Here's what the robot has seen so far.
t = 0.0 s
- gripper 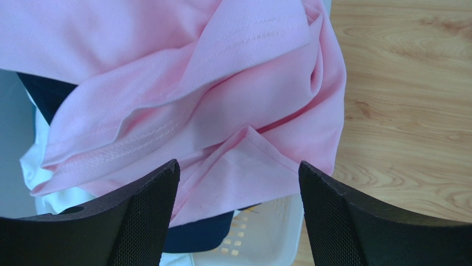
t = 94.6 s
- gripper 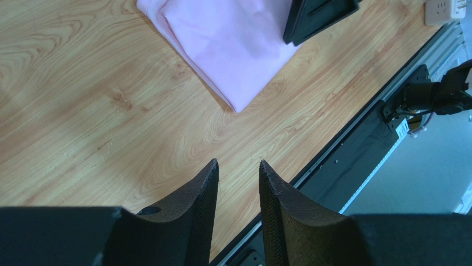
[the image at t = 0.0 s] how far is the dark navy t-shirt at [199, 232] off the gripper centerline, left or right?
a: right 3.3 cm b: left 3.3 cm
b

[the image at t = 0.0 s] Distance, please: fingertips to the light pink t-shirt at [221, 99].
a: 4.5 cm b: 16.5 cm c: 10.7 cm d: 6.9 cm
a

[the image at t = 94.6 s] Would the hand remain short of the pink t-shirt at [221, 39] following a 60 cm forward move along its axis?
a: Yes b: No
b

